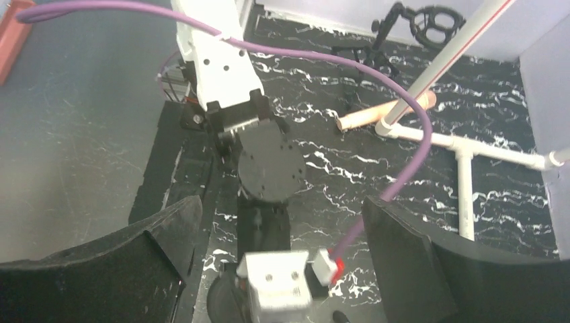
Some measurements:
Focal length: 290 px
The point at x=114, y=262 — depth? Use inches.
Roughly 2.9 in.
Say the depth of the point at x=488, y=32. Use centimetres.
Looks like 74.8 cm.
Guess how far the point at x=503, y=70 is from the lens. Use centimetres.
Maybe 75.7 cm.
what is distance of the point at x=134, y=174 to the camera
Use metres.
Roughly 0.550 m from the viewpoint.
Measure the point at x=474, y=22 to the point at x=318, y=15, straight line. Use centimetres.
~47.8 cm
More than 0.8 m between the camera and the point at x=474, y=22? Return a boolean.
False
